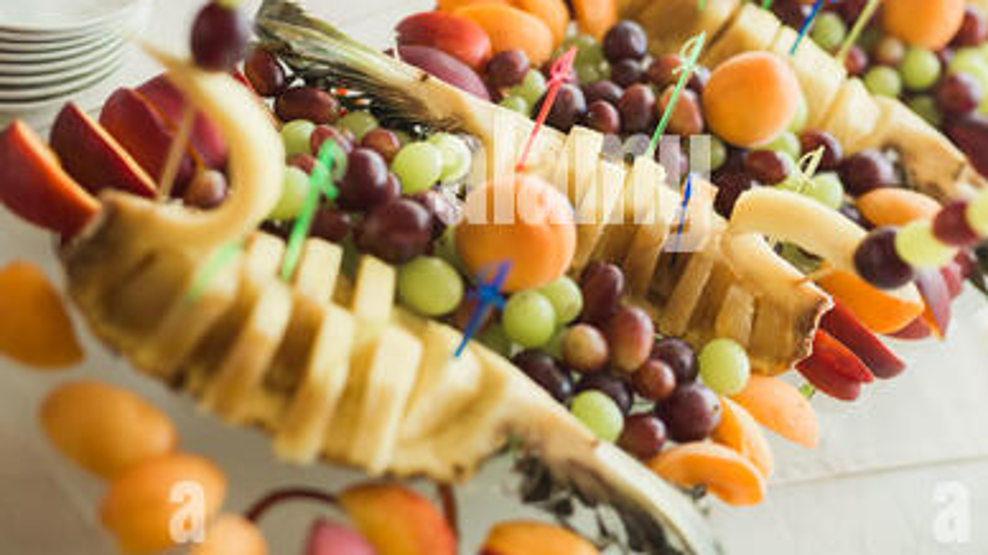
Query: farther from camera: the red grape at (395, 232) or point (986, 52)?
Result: point (986, 52)
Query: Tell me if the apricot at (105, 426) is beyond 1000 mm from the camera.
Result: no
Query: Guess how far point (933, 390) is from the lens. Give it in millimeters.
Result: 734
